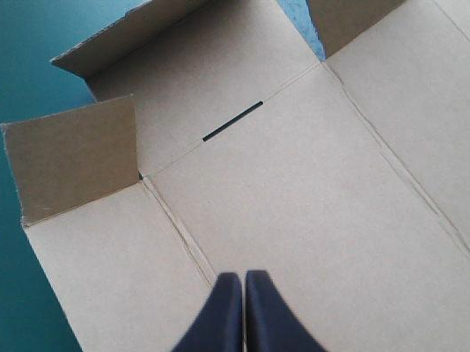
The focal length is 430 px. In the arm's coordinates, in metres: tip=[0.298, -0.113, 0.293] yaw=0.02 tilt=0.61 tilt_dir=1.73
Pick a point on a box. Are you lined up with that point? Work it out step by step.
Box: at (330, 212)
Spot straight below the gripper: (271, 297)
Gap right in the picture ≈ 0.049 m
Gap up in the picture ≈ 0.063 m
Picture right, in the arm's axes = (cos(yaw), sin(yaw)) = (cos(0.02), sin(0.02)) = (1.000, 0.020)
Picture up, in the arm's axes = (-sin(yaw), cos(yaw)) = (-0.020, 1.000)
Move = gap right × picture right + gap up × picture up = 0.049 × (1.000, 0.020) + 0.063 × (-0.020, 1.000) = (0.048, 0.064) m
New position = tip + move = (0.298, -0.113) + (0.048, 0.064) = (0.346, -0.049) m
Distance to move = √(0.048² + 0.064²) = 0.080 m
Lined up (within 0.02 m)? 0.080 ≥ 0.02, so no
